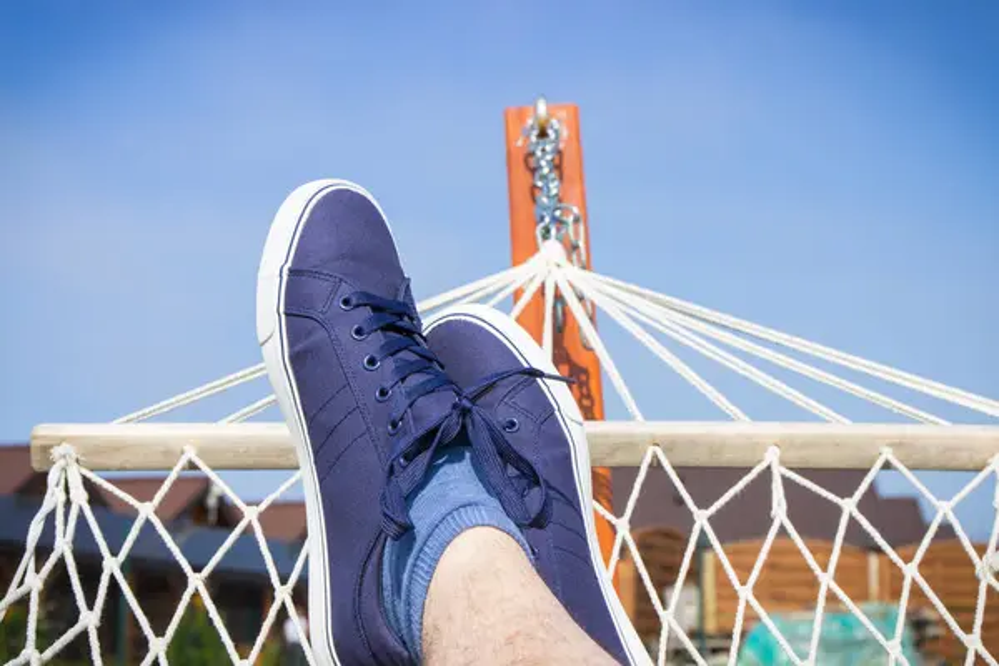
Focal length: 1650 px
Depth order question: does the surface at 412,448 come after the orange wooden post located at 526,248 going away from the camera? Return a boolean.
false
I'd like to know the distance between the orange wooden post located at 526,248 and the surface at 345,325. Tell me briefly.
Close to 1.4 feet.
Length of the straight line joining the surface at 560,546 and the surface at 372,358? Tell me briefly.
Close to 0.9 feet.
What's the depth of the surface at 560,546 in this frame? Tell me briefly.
Around 5.6 feet.
